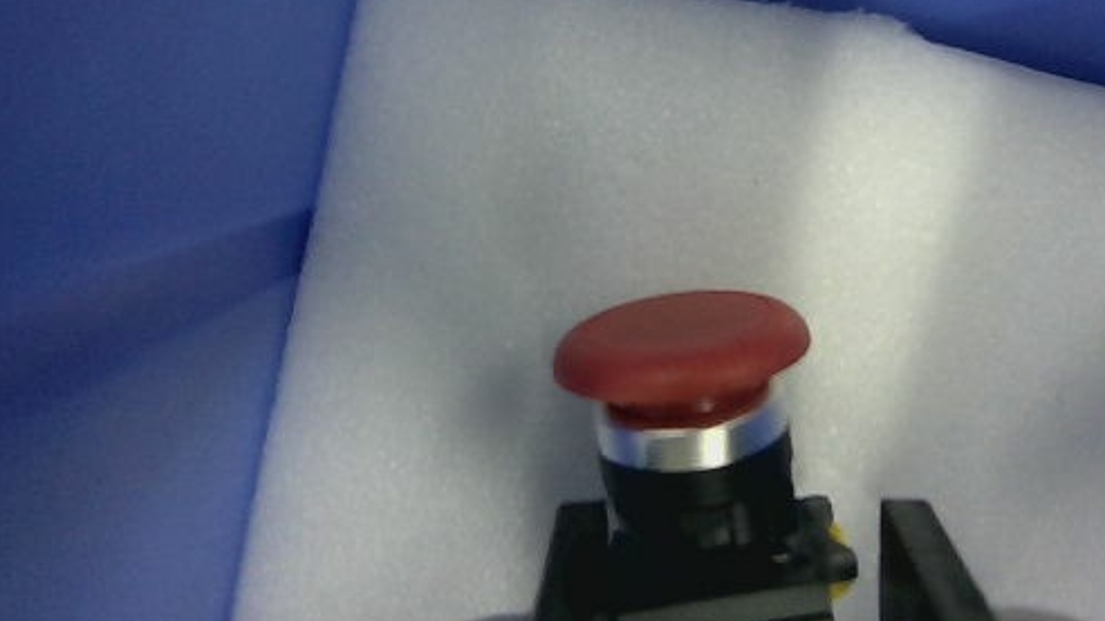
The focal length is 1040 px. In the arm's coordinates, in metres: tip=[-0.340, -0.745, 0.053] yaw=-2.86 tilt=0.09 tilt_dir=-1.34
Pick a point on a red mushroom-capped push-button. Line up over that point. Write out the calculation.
Red mushroom-capped push-button: at (684, 341)
Where the gripper would land: (742, 561)
Offset right in the image ≈ -0.007 m
Offset up in the image ≈ 0.035 m
Image right, in the arm's axes = (cos(yaw), sin(yaw)) = (cos(-2.86), sin(-2.86)) = (-0.961, -0.278)
Image up, in the arm's axes = (-sin(yaw), cos(yaw)) = (0.278, -0.961)
Move = offset right * image right + offset up * image up = -0.007 * (-0.961, -0.278) + 0.035 * (0.278, -0.961) = (0.016, -0.032) m
New position = tip + move = (-0.340, -0.745) + (0.016, -0.032) = (-0.324, -0.777) m
Distance to move = sqrt(0.016^2 + (-0.032)^2) = 0.036 m
Lined up before moving (within 0.02 m)? 0.036 >= 0.02, so no
